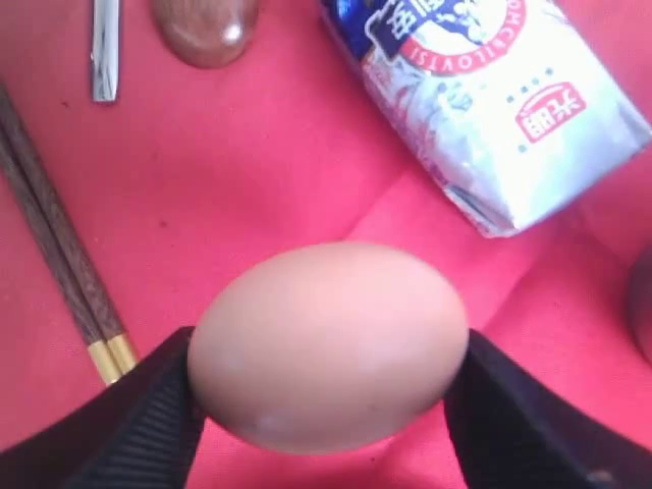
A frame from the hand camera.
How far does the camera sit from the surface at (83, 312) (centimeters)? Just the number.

17.7

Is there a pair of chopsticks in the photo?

Yes, on the left.

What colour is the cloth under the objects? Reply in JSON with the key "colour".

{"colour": "red"}

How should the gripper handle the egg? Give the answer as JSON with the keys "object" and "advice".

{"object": "egg", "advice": "Hold it gently but securely, move it slowly, and set it down softly so the shell does not crack."}

